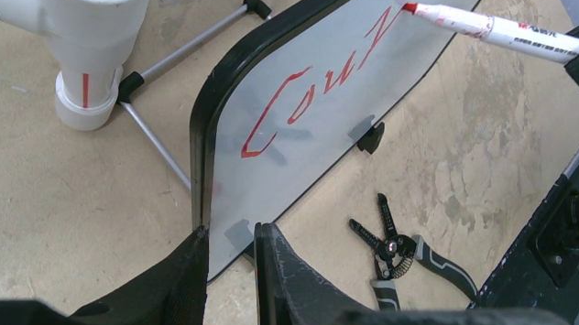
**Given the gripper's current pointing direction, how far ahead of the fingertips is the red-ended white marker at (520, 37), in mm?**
Approx. 53mm

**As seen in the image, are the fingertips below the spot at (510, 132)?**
Yes

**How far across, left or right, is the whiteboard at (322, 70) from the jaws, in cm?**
Right by 2.9cm

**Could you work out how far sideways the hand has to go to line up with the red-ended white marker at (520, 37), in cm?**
Right by 10.8cm

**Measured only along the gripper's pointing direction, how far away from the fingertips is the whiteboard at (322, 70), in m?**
Approx. 0.032m

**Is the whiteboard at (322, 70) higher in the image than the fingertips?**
Yes

